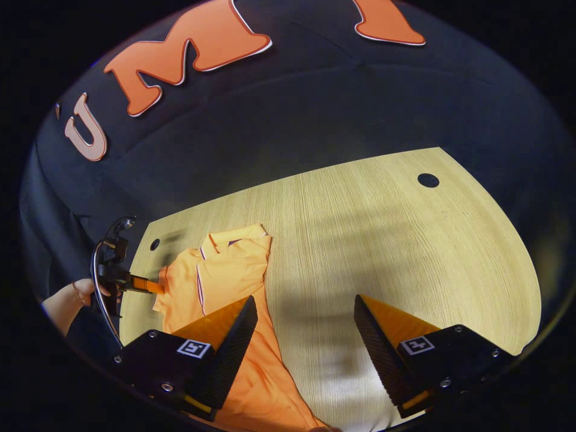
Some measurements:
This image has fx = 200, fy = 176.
Roughly how far is pixel (355,190) from the shirt at (227,270) in the actual scene? In cm, please. Tell me briefly.

I get 34.1 centimetres.

Roughly how far is pixel (264,255) from pixel (441,316) in the actual scene? In cm, please. Tell me briefly.

I get 34.2 centimetres.

Roughly how far is pixel (248,93) from pixel (308,83) in the actual scene? In cm, please. Tell me briefly.

I get 11.9 centimetres.

Roughly how far is pixel (248,141) from pixel (422,285) in the actual scene? In cm, please. Tell me briefly.

I get 47.1 centimetres.

which is deeper pixel (441,316) or pixel (308,83)
Tell me briefly.

It's pixel (308,83).

how far away is the shirt at (227,270) from the camera in this shot
In cm, please. Tell me briefly.

36.8 centimetres.

Is pixel (422,285) nearer the camera than pixel (355,190), or is it the reverse? Tell me briefly.

Pixel (422,285), by the look of it.

Tell me which of pixel (248,93) and pixel (248,141) is more distant from the lens. Tell me briefly.

Pixel (248,141) is further.

